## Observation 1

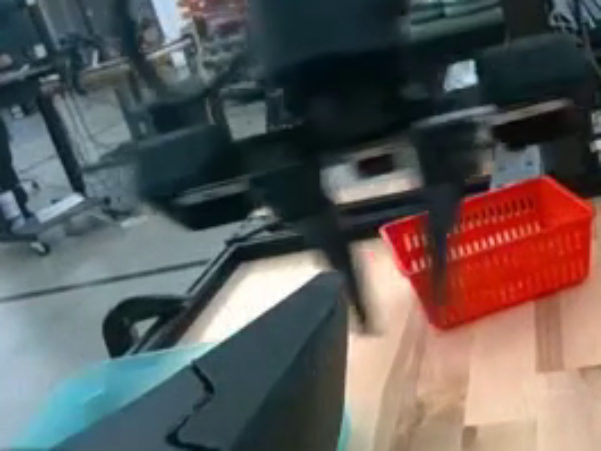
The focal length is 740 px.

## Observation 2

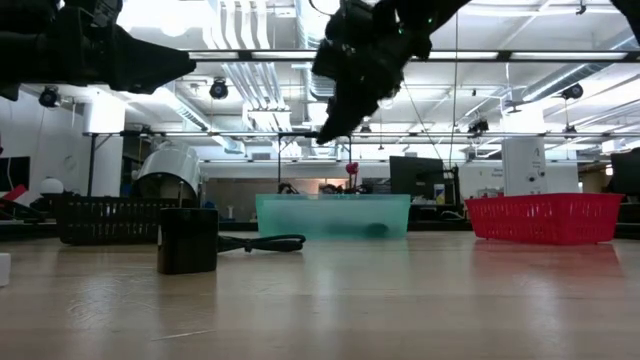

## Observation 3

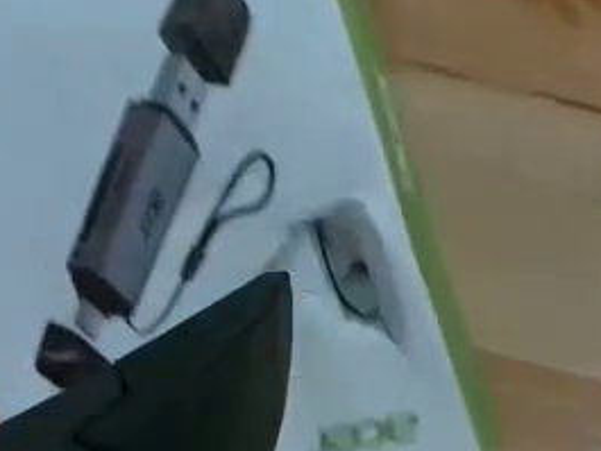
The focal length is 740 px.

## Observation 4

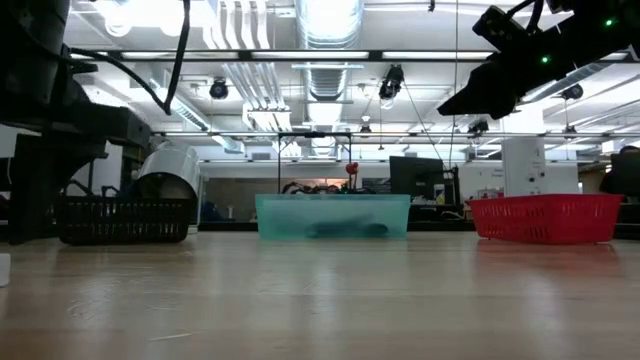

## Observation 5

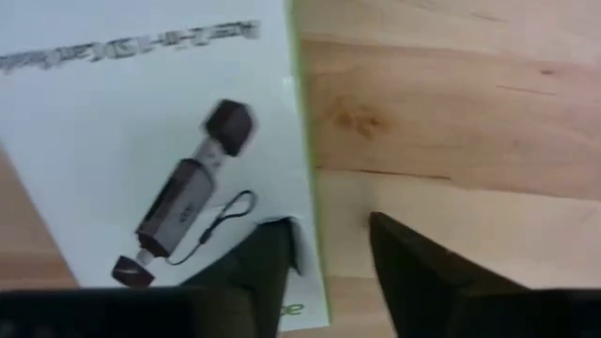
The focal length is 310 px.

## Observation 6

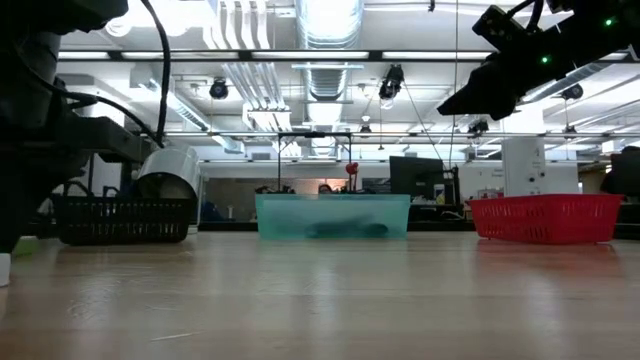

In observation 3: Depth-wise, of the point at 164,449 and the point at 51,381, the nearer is the point at 164,449.
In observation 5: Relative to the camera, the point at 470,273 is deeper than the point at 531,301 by 2 cm.
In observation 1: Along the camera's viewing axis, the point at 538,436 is 42 cm out.
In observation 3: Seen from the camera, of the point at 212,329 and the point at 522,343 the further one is the point at 522,343.
